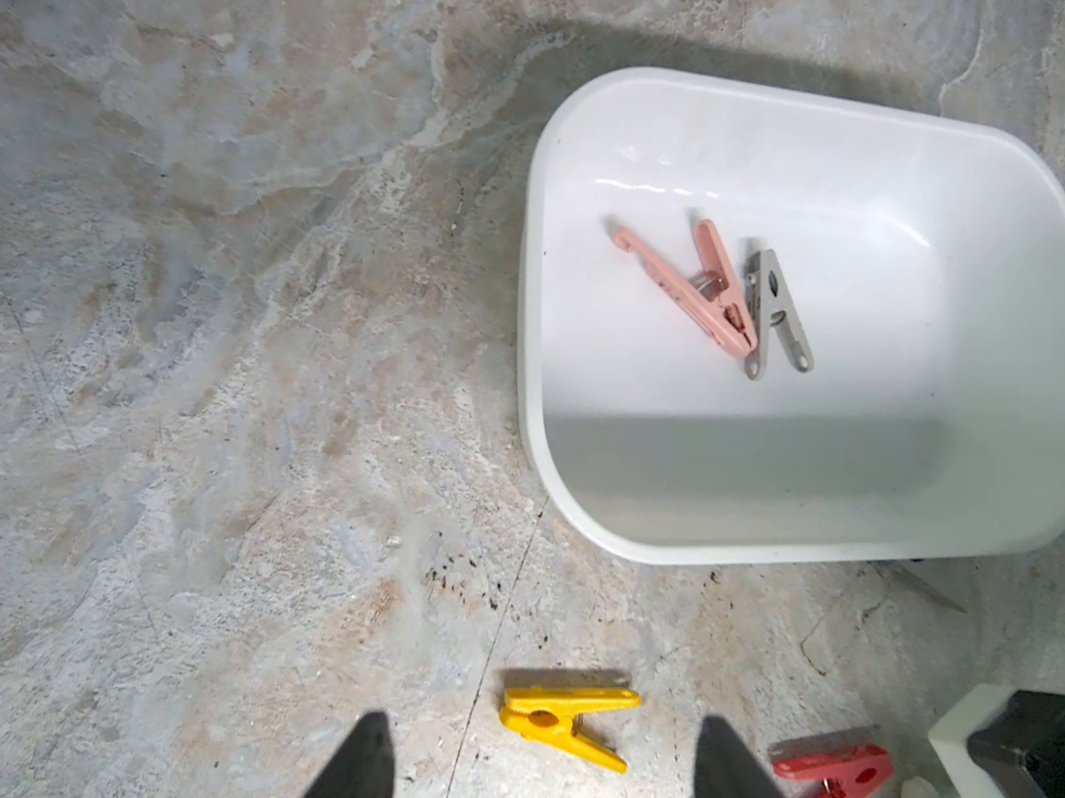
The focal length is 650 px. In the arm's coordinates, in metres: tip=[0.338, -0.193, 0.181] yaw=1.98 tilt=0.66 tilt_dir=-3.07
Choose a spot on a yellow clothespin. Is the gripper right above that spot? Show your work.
Yellow clothespin: at (539, 712)
Spot straight below the gripper: (437, 569)
Gap right in the picture ≈ 0.042 m
Gap up in the picture ≈ -0.054 m
Picture right, in the arm's axes = (cos(yaw), sin(yaw)) = (cos(1.98), sin(1.98)) = (-0.398, 0.917)
Picture up, in the arm's axes = (-sin(yaw), cos(yaw)) = (-0.917, -0.398)
Move = gap right × picture right + gap up × picture up = 0.042 × (-0.398, 0.917) + (-0.054) × (-0.917, -0.398) = (0.033, 0.060) m
Goal = tip + move = (0.338, -0.193) + (0.033, 0.060) = (0.371, -0.133) m
Distance to move = √(0.033² + 0.060²) = 0.068 m
Lined up (within 0.02 m)? 0.068 ≥ 0.02, so no
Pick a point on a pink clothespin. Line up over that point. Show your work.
Pink clothespin: at (720, 310)
Spot straight below the gripper: (437, 569)
Gap right in the picture ≈ 0.122 m
Gap up in the picture ≈ 0.103 m
Picture right, in the arm's axes = (cos(yaw), sin(yaw)) = (cos(1.98), sin(1.98)) = (-0.398, 0.917)
Picture up, in the arm's axes = (-sin(yaw), cos(yaw)) = (-0.917, -0.398)
Move = gap right × picture right + gap up × picture up = 0.122 × (-0.398, 0.917) + 0.103 × (-0.917, -0.398) = (-0.143, 0.071) m
Goal = tip + move = (0.338, -0.193) + (-0.143, 0.071) = (0.195, -0.122) m
Distance to move = √((-0.143)² + 0.071²) = 0.160 m
Lined up before the move (within 0.02 m)? 0.160 ≥ 0.02, so no
